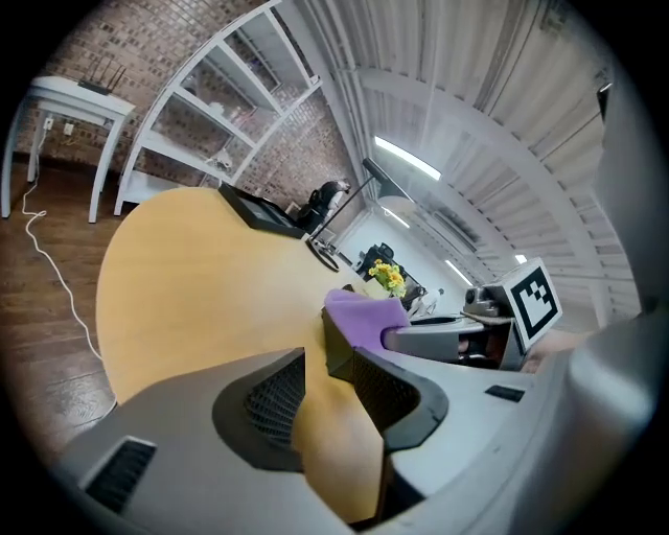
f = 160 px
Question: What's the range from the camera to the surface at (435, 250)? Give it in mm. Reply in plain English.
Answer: The estimated depth of the surface at (435, 250) from the camera is 4658 mm.

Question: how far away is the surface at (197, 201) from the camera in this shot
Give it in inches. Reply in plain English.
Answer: From the viewpoint of this photo, the surface at (197, 201) is 11.1 in away.

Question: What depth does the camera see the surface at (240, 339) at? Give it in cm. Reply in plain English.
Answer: From the lens, the surface at (240, 339) is about 14.4 cm away.

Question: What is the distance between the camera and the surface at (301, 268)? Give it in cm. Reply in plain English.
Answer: In camera coordinates, the surface at (301, 268) has a depth of 42.7 cm.

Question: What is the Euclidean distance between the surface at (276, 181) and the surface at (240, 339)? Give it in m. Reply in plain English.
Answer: The distance from the surface at (276, 181) to the surface at (240, 339) is 2.888 m.

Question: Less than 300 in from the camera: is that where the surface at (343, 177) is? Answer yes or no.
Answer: yes

